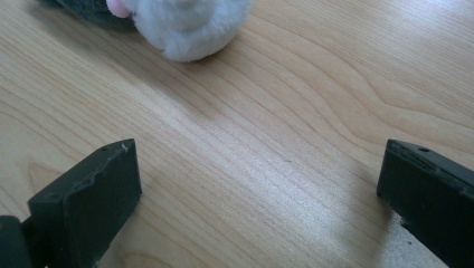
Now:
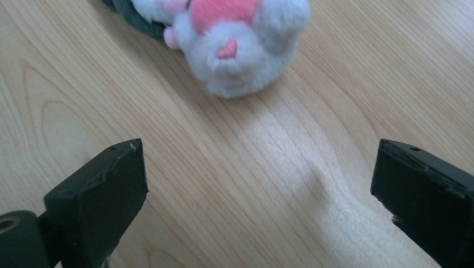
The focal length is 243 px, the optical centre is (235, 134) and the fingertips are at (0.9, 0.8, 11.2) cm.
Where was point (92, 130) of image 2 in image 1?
[37, 131]
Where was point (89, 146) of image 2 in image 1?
[35, 150]
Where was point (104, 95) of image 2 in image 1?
[51, 94]
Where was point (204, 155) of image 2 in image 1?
[176, 130]
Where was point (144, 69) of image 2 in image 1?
[96, 61]
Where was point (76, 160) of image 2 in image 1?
[17, 169]
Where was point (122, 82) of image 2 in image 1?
[71, 77]
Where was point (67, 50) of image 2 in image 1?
[4, 59]
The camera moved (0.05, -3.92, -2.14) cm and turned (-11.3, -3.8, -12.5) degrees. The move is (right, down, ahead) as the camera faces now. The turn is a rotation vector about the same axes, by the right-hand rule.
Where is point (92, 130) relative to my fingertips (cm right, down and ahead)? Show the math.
Match in image 1: (37, 131)
Lens distortion: small
Corrected for the turn = (37, 131) rotated by (11.3, 3.8, 12.5) degrees = (66, 43)
Disparity in y = 43 - 130 = -87 px
Pixels from centre = 43 - 134 = -91 px
Depth = (focal length * move down - pixels from centre * move ahead) / disparity = (243 * (-3.92) - (-91) * (-2.14)) / (-87) = (-952.56 - 194.74) / (-87) = -1147.3 / (-87) = 13.2 cm
Right of the camera = (x - centre x) * depth / focal length = (92 - 235) * 13.2 / 243 = -7.8 cm
Down from the camera = (y - centre y) * depth / focal length = (130 - 134) * 13.2 / 243 = -0.2 cm
Offset = (right, down, depth) - fingertips = (-7.8, -0.2, 13.2) - (0.9, 0.8, 11.2) = (-8.7, -1.0, 2.0) cm
Between the fingers? no
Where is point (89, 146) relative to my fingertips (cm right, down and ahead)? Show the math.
Match in image 1: (35, 150)
Lens distortion: small
Corrected for the turn = (35, 150) rotated by (11.3, 3.8, 12.5) degrees = (63, 62)
Disparity in y = 62 - 146 = -84 px
Pixels from centre = 62 - 134 = -72 px
Depth = (focal length * move down - pixels from centre * move ahead) / disparity = (243 * (-3.92) - (-72) * (-2.14)) / (-84) = (-952.56 - 154.08) / (-84) = -1106.64 / (-84) = 13.2 cm
Right of the camera = (x - centre x) * depth / focal length = (89 - 235) * 13.2 / 243 = -7.9 cm
Down from the camera = (y - centre y) * depth / focal length = (146 - 134) * 13.2 / 243 = 0.7 cm
Offset = (right, down, depth) - fingertips = (-7.9, 0.7, 13.2) - (0.9, 0.8, 11.2) = (-8.8, -0.1, 2.0) cm
Between the fingers? no
